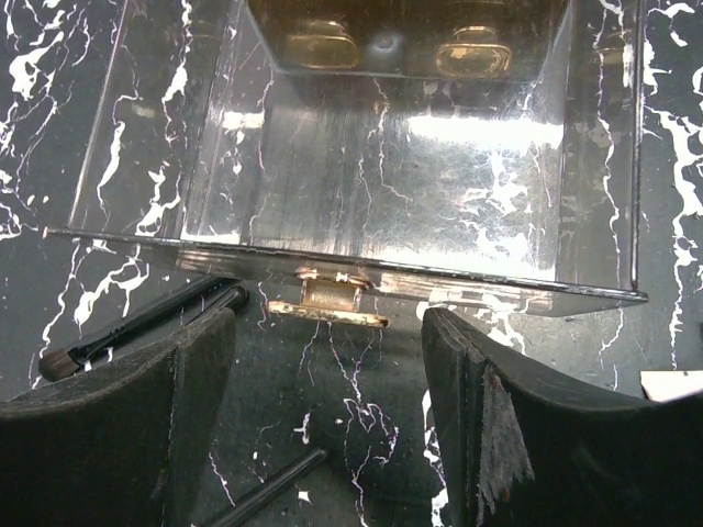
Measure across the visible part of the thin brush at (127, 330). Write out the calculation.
Physical span: about 12.8 cm
Edge pixels: (41, 373), (228, 280)
Span in pixels = sqrt((228 - 41)^2 + (373 - 280)^2) = 209 px
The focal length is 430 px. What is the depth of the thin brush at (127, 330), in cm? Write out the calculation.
Distance = focal length * physical span / span in pixels = 430 * 12.8 / 209 = 26.3 cm
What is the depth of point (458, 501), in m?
0.12
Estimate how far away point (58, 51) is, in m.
0.32
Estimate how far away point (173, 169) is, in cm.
28.3
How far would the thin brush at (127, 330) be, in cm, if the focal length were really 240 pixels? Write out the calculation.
Distance = focal length * physical span / span in pixels = 240 * 12.8 / 209 = 14.7 cm
